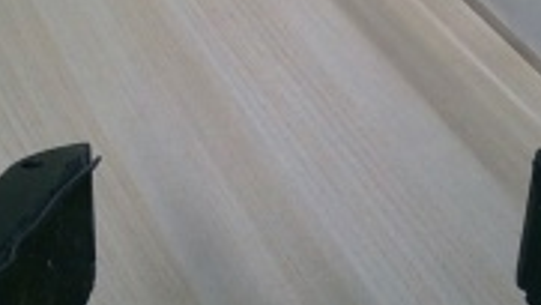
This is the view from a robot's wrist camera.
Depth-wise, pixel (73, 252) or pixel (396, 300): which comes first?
Pixel (73, 252).
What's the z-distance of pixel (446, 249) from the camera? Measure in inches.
About 5.9 inches.
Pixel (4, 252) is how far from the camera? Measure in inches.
About 2.7 inches.
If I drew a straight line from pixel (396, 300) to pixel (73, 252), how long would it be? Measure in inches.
About 3.1 inches.
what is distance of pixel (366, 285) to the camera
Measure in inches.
About 5.7 inches.
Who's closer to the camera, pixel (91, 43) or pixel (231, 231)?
Pixel (231, 231).
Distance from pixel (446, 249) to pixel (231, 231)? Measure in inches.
About 1.9 inches.
